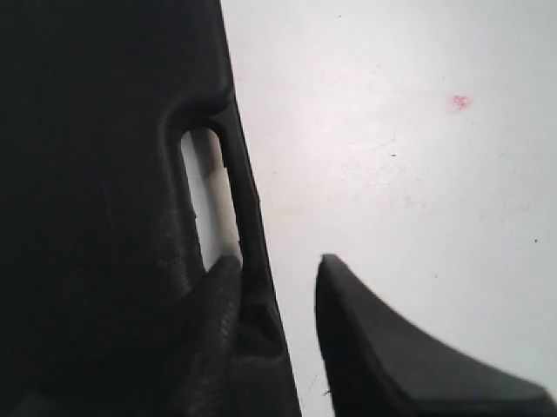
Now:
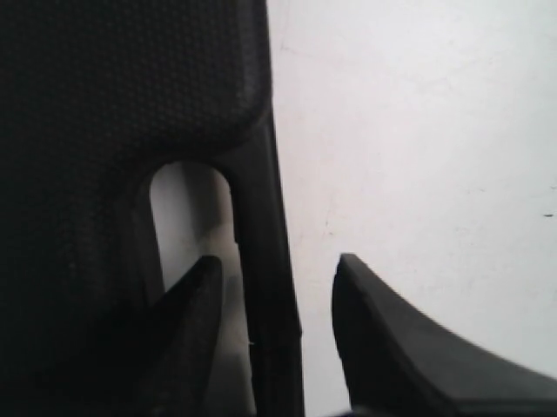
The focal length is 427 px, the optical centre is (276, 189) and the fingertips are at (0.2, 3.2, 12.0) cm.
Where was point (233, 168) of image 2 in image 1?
[222, 124]
